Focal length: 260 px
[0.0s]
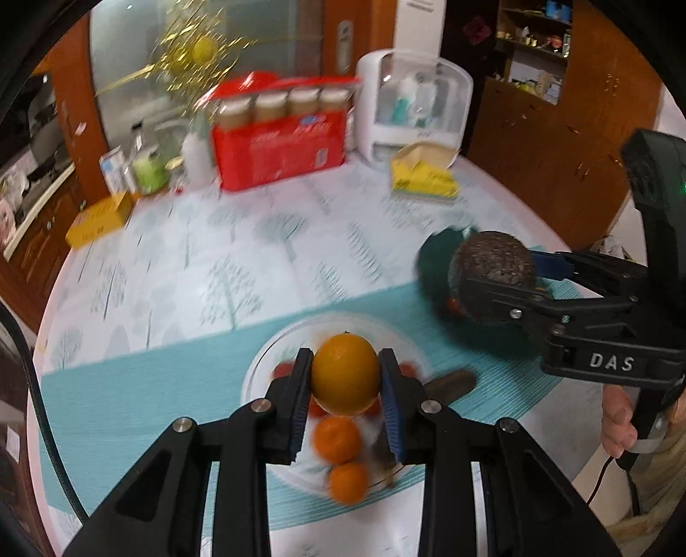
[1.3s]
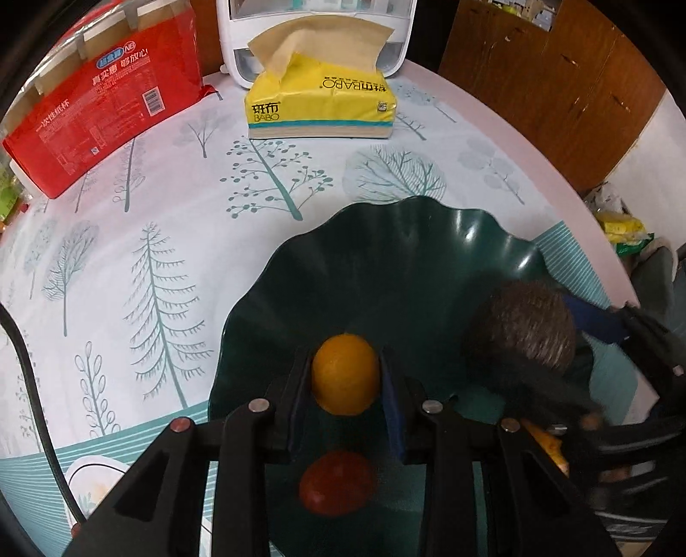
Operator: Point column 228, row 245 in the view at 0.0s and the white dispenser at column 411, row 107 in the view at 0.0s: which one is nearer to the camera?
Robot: Point column 228, row 245 in the view at 0.0s
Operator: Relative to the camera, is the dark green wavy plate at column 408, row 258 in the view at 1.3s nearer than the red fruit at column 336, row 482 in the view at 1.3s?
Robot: No
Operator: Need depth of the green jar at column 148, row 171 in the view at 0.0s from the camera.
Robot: 431 mm
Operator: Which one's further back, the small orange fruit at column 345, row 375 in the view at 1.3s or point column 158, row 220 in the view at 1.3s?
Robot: Point column 158, row 220 in the view at 1.3s
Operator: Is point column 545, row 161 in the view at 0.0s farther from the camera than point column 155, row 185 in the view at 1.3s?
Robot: Yes
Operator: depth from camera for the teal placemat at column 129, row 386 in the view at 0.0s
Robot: 230 mm
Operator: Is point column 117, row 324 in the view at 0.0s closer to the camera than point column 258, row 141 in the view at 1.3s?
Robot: No
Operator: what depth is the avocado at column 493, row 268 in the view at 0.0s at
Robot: 134 mm
